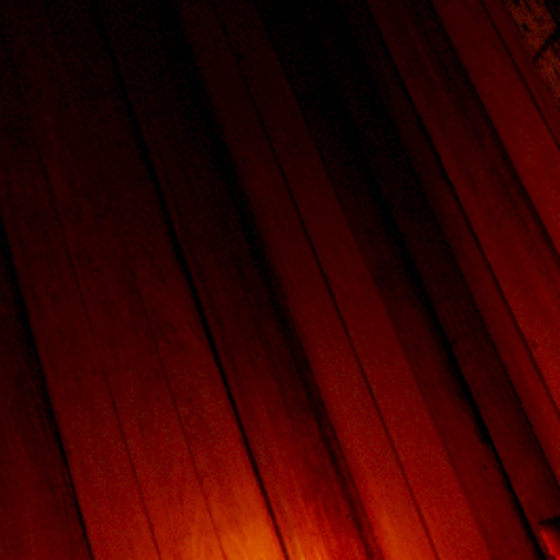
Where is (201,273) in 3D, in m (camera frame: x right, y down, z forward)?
(-0.15, -0.01, 1.27)

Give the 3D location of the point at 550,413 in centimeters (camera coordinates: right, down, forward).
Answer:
(50, 25, 127)

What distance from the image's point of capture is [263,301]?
1.28m

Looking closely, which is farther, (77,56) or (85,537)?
(77,56)

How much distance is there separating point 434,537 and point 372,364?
13.1 inches

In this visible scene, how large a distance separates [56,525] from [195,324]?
42 centimetres

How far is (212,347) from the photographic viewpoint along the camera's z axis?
120 centimetres

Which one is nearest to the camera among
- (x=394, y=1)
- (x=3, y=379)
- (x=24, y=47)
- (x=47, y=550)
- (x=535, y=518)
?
(x=47, y=550)

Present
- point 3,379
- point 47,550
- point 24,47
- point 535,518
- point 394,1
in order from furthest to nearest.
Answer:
point 394,1 > point 24,47 > point 535,518 > point 3,379 > point 47,550

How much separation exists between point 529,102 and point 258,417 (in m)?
0.70

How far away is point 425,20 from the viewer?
4.65 ft

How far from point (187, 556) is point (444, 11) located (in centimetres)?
110

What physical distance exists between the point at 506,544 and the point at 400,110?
0.92m

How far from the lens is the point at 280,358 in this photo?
1233mm

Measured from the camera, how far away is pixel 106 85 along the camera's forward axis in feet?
4.58

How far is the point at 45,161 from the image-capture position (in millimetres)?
1278

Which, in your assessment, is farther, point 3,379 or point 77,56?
point 77,56

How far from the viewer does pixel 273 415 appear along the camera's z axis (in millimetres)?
1179

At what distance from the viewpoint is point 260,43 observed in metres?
1.57

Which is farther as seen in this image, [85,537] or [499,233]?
[499,233]

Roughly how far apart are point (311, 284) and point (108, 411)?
46cm

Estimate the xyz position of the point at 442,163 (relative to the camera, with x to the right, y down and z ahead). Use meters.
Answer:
(0.33, -0.23, 1.44)

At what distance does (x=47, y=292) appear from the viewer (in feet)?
3.81
